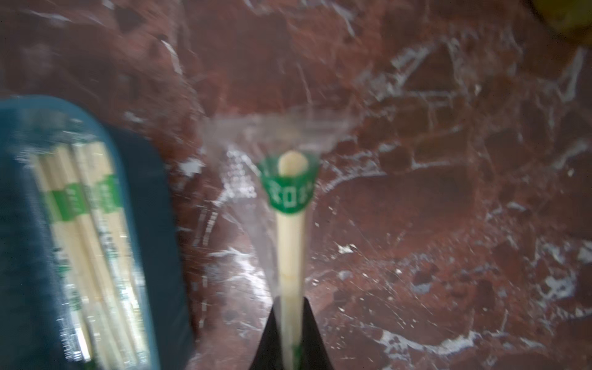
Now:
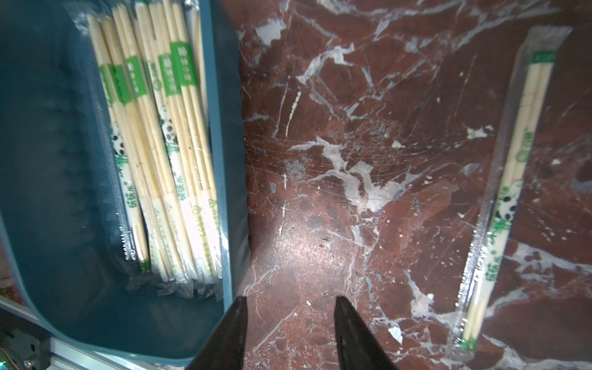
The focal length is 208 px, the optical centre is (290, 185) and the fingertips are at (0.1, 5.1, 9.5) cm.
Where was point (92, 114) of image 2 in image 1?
[34, 230]
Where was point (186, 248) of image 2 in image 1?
[129, 344]
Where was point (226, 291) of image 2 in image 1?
out of view
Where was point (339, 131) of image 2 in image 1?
[247, 243]
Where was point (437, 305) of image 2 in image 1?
out of view
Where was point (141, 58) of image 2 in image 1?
[80, 184]
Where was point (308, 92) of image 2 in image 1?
[222, 213]
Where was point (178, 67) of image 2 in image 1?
[115, 191]
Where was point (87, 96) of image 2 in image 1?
[29, 214]
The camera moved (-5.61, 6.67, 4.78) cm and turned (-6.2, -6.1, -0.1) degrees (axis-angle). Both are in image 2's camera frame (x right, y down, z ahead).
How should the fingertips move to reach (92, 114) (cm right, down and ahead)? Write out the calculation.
Match in image 1: (34, 230)
Lens distortion: small, but non-square pixels can throw off triangulation
Depth ≈ 17.8 cm
Right of the camera ≈ -17.0 cm
Down from the camera ≈ -5.7 cm
Offset = (right, down, depth) − fingertips = (-17.0, -5.7, 17.8) − (0.1, 5.1, 9.5) = (-17.1, -10.8, 8.3) cm
If I closed now, would that point be between the fingertips? no
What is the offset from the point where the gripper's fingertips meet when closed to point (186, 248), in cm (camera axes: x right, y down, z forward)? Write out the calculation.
Match in image 1: (129, 344)
Lens distortion: small, but non-square pixels can throw off triangulation
Depth ≈ 18.2 cm
Right of the camera ≈ -9.1 cm
Down from the camera ≈ 5.1 cm
Offset = (right, down, depth) − fingertips = (-9.1, 5.1, 18.2) − (0.1, 5.1, 9.5) = (-9.2, 0.0, 8.7) cm
If I closed now, would that point be between the fingertips? no
